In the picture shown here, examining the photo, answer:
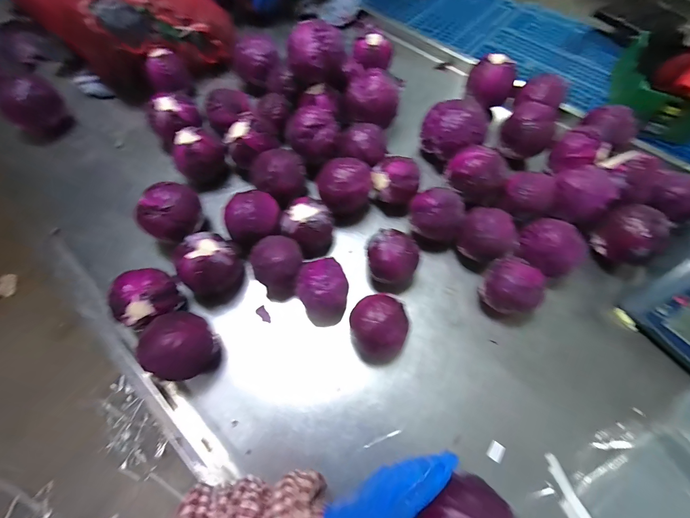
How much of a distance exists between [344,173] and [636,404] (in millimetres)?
643

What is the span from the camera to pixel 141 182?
2.273 feet

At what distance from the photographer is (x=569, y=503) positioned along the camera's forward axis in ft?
1.396

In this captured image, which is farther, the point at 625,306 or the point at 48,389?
the point at 48,389

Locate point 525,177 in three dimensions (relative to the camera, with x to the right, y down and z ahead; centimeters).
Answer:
(37.2, -16.8, 60.5)

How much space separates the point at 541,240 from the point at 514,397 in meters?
0.275

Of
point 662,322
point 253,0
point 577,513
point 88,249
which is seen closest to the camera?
point 577,513

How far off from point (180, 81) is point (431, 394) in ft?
3.172

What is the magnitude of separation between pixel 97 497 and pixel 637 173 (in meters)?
1.845

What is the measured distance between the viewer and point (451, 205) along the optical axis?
561 mm

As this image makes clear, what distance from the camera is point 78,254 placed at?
685 millimetres

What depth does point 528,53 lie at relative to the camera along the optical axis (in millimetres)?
2127

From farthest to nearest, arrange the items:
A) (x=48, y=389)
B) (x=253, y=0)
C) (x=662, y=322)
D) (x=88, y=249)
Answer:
(x=48, y=389) > (x=253, y=0) > (x=88, y=249) > (x=662, y=322)

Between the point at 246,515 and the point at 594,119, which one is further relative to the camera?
the point at 594,119

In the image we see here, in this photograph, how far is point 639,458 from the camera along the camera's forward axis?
45.2cm

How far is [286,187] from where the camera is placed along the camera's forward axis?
23.56 inches

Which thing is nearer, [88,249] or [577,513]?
[577,513]

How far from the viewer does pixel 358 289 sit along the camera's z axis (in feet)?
2.029

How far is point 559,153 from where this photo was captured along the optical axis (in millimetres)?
655

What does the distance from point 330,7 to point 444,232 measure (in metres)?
0.930

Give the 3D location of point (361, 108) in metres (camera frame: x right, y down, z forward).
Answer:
(0.038, -0.346, 0.675)

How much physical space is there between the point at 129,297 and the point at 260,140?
381 mm

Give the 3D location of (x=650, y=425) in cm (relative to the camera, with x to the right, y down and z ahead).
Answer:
(49.1, 26.8, 47.2)
